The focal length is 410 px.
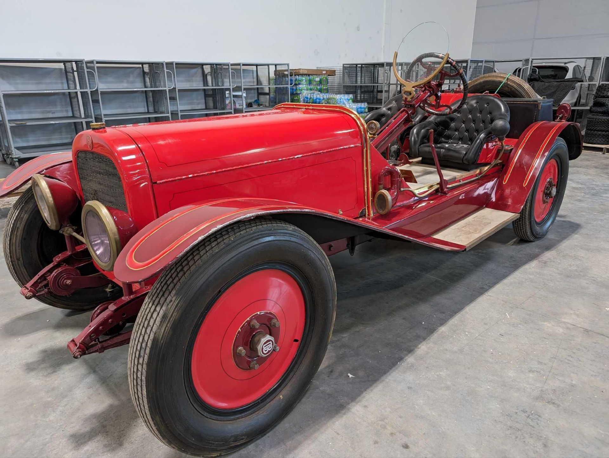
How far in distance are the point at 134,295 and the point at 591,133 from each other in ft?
31.6

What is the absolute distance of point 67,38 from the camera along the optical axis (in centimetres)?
632

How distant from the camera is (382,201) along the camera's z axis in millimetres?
2574

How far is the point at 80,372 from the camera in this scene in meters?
2.19

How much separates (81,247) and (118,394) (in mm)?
894

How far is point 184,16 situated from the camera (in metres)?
7.36

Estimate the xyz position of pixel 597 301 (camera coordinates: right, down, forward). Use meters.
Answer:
(2.00, 0.50, 2.81)

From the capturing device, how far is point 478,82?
460cm

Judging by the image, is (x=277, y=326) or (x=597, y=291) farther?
(x=597, y=291)

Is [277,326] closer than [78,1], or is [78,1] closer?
[277,326]

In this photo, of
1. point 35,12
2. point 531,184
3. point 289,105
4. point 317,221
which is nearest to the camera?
point 317,221

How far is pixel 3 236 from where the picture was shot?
2.41m

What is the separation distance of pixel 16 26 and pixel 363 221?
21.3 feet

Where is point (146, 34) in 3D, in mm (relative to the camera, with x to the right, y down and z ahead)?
(-2700, -3341, 7023)

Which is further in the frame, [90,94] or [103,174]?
[90,94]

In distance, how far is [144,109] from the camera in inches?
302

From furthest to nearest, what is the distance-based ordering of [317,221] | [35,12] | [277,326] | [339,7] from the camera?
1. [339,7]
2. [35,12]
3. [317,221]
4. [277,326]

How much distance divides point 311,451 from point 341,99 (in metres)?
7.63

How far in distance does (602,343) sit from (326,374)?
163 cm

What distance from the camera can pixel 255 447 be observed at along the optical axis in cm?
171

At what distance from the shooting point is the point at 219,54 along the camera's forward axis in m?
7.98

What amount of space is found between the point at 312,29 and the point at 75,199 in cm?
828

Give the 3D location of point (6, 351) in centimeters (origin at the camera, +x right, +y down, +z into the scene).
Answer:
(-172, 71, 237)
